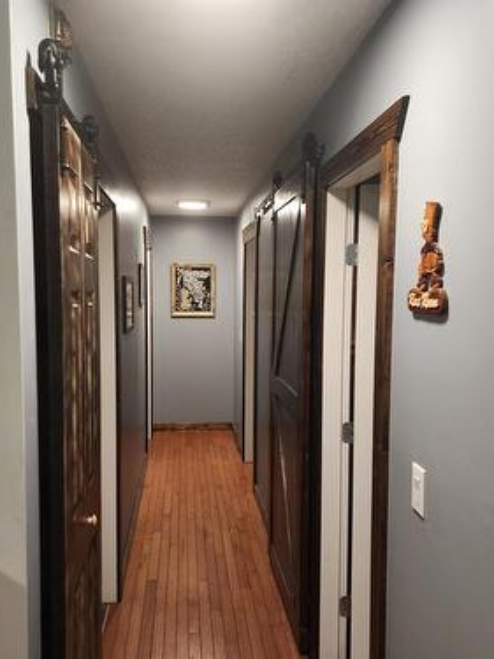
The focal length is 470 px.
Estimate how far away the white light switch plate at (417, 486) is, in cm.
125.5
